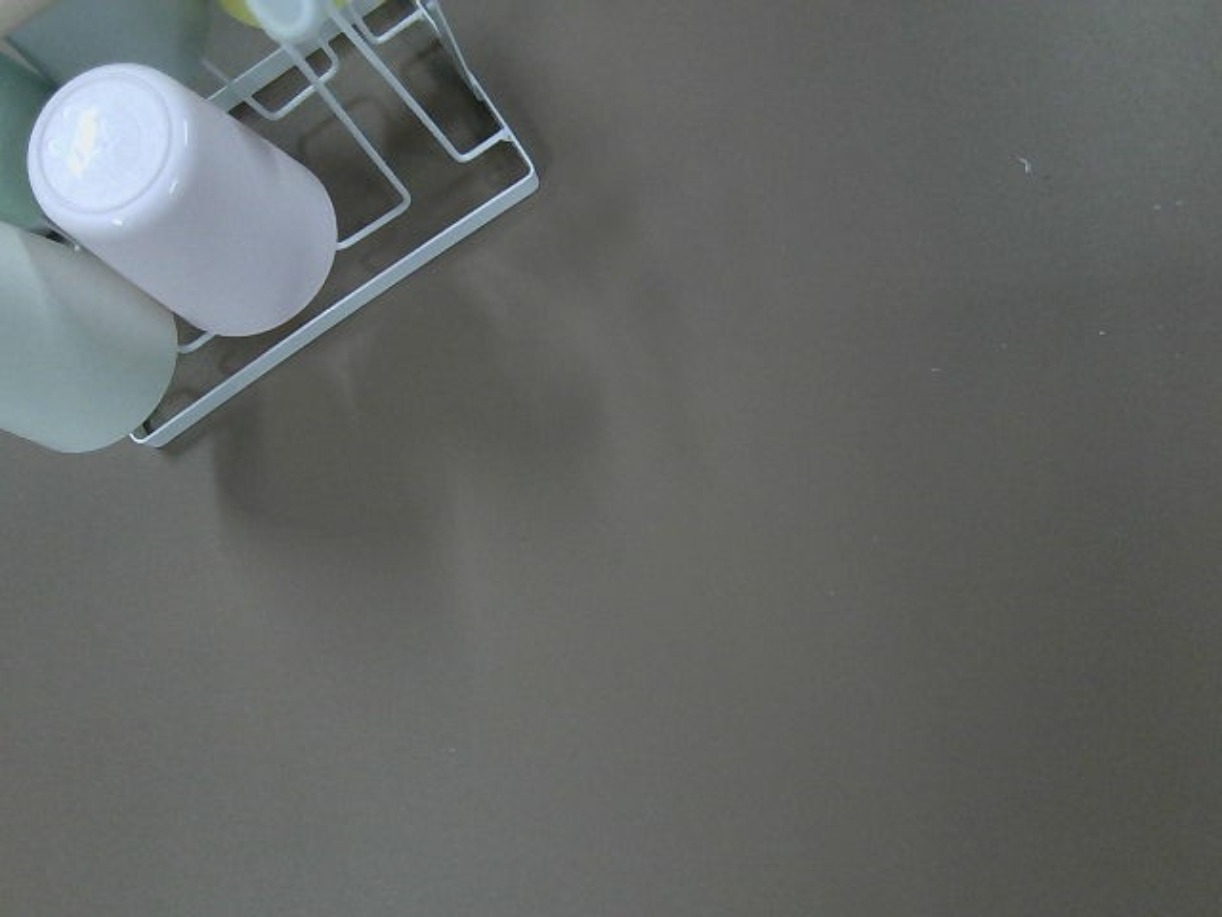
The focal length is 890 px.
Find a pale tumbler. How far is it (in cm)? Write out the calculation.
Pixel: (205, 214)
Edge pixels: (128, 277), (234, 121)
Apparent size = √((234 − 128)² + (277 − 121)²) = 189 px
Physical size ≈ 6.2 cm
Distance = focal length × physical size / apparent size = 890 × 6.2 / 189 = 29.2 cm
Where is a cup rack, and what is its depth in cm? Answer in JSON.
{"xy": [340, 297], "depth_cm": 42.6}
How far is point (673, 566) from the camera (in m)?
0.396
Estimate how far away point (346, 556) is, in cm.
41.0
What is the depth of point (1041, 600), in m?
0.380
